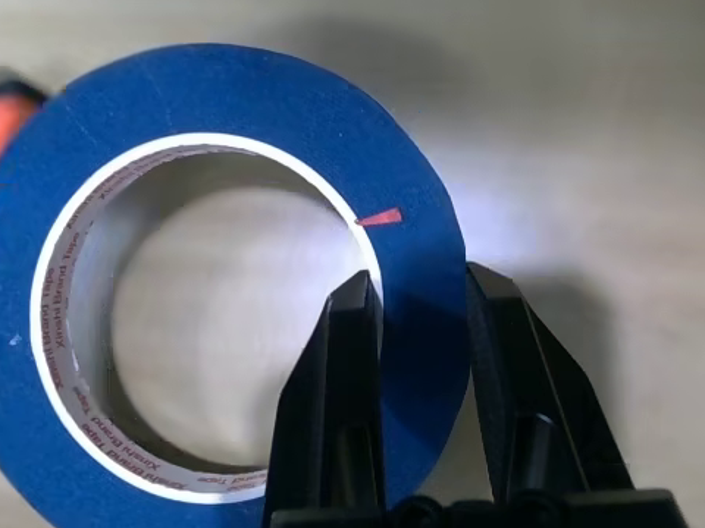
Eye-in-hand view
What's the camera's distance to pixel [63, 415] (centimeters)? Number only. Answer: 13.6
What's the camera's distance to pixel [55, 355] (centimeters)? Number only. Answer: 14.1
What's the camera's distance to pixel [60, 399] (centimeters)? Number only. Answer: 13.6
